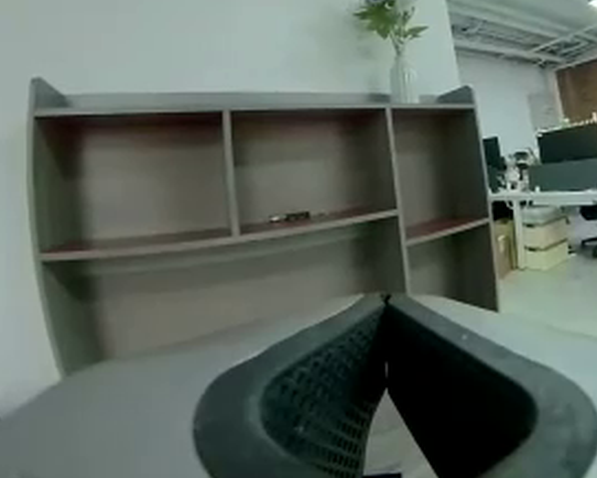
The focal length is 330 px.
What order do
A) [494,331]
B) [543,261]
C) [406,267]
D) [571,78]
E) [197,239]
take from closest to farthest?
[494,331], [197,239], [406,267], [543,261], [571,78]

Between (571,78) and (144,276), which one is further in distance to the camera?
(571,78)

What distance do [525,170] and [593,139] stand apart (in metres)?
1.051

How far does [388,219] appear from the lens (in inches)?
27.29

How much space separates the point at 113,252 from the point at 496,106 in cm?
510.4

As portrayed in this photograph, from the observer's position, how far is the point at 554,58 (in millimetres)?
3786

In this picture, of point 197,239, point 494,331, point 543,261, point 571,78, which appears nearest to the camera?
point 494,331

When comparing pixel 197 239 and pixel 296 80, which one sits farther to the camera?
pixel 296 80

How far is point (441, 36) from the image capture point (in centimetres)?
79.0

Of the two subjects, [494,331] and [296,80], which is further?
[296,80]

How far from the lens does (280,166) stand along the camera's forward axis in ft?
2.345

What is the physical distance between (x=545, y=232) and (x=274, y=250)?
130.97 inches

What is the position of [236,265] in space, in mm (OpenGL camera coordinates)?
(-125, -55, -712)

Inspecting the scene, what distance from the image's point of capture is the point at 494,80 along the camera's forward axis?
3.980 metres

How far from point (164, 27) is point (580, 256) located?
413.4cm

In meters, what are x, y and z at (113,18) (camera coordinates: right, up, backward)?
(-0.414, 0.419, -0.580)

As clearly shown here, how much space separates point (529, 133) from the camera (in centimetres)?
428.2

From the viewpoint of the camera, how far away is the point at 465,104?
68.3 centimetres

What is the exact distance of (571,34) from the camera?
3.132m

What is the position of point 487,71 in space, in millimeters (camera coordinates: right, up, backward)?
(2772, 2396, -3940)

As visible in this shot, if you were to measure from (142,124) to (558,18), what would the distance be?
5.250m

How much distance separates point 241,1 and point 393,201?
56.8cm

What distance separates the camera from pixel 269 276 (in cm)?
73.3
